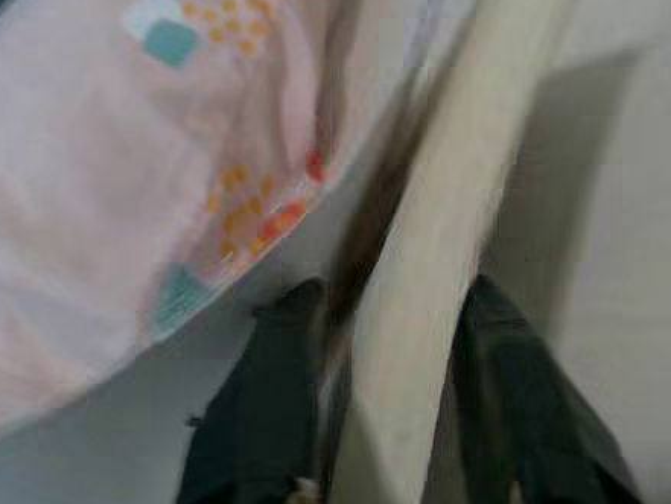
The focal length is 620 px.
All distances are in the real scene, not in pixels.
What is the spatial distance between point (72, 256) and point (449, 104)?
168 millimetres

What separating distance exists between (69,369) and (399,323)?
15.8 centimetres

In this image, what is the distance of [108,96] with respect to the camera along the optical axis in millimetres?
259

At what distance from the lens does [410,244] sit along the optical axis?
89 mm

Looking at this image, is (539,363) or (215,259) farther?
(215,259)

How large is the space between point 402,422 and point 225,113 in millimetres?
242

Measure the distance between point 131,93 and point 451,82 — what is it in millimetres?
198

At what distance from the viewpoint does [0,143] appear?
0.769 ft

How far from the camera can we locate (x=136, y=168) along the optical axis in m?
0.254

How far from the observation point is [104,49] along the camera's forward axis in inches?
10.45

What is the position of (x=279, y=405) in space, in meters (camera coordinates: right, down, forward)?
(-0.007, 0.018, 0.072)

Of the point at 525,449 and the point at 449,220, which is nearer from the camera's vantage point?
the point at 525,449

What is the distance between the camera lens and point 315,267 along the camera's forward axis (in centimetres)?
10.6

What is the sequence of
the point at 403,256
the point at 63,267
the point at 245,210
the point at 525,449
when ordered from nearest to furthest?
the point at 525,449
the point at 403,256
the point at 63,267
the point at 245,210

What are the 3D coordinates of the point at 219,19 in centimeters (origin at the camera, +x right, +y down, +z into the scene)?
(-5.9, -11.8, 30.6)

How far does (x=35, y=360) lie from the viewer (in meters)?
0.203

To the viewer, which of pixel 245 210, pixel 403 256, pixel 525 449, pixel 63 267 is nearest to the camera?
pixel 525 449

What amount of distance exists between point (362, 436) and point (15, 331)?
0.167 meters

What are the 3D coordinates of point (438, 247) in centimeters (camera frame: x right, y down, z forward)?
(1.5, -0.1, 8.9)

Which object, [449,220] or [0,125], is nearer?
[449,220]

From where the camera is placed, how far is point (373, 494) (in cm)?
7.6

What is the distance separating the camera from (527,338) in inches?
3.29

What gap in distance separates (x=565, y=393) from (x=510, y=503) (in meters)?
0.015
